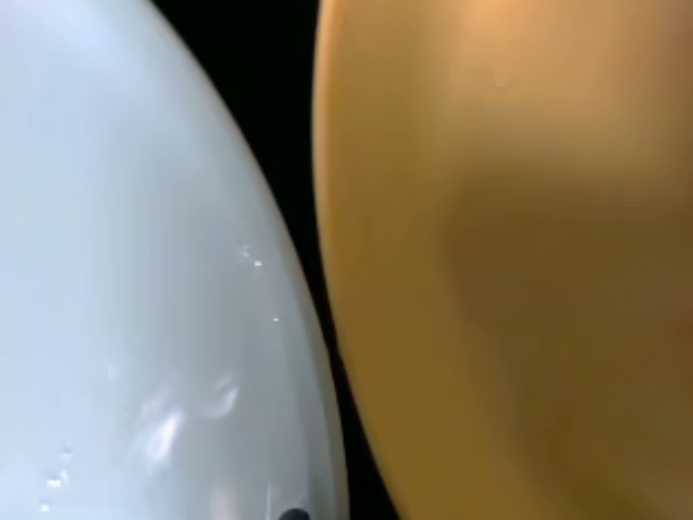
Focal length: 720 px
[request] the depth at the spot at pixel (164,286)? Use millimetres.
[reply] Roughly 104 mm from the viewpoint.
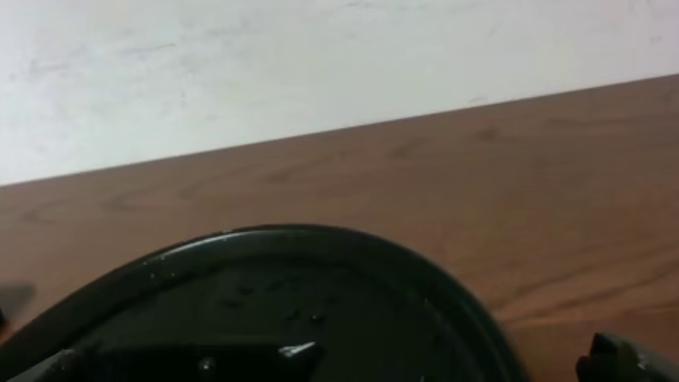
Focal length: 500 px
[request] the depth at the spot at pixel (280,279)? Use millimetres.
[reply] Roughly 378 mm from the viewpoint.
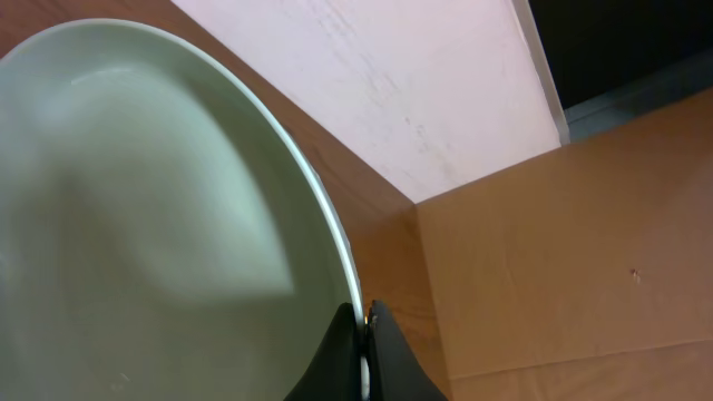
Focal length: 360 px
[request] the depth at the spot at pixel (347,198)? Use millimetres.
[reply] Roughly 637 mm from the viewpoint.
